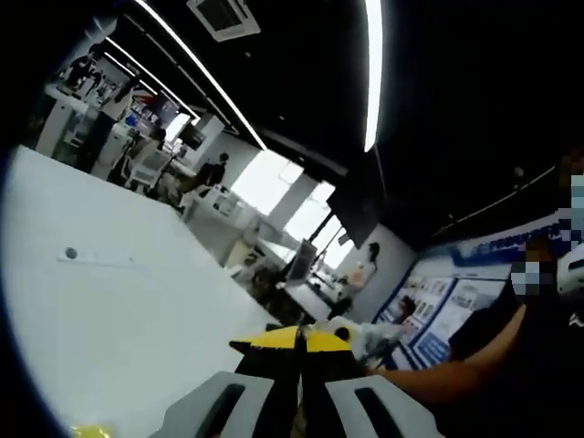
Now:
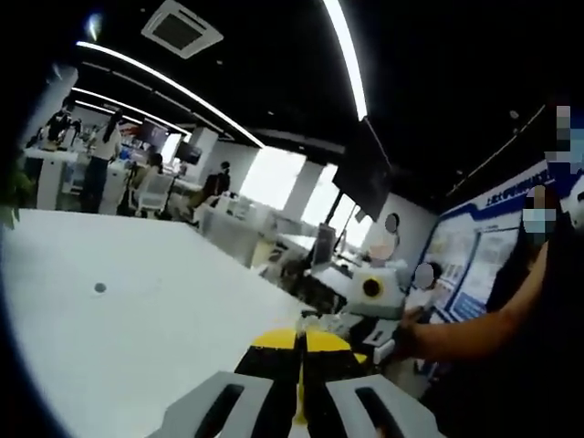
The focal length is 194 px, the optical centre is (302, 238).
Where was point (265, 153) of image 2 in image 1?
[264, 156]
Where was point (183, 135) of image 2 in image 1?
[192, 117]
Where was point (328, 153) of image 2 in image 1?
[327, 171]
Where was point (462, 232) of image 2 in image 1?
[440, 274]
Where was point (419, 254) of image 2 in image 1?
[393, 287]
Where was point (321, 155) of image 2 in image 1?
[319, 171]
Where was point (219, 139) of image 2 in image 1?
[224, 130]
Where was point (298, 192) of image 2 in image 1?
[287, 201]
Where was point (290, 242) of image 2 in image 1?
[268, 249]
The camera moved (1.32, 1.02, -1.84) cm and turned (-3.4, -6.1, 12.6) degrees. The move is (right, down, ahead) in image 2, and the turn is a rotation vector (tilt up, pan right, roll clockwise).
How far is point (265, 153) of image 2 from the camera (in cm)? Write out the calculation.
In image 1: (264, 156)
Lens distortion: too large to triangulate
Depth ≈ 534.0 cm
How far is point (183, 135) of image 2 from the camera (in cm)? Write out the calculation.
In image 1: (192, 117)
Lens distortion: too large to triangulate
Depth ≈ 491.5 cm
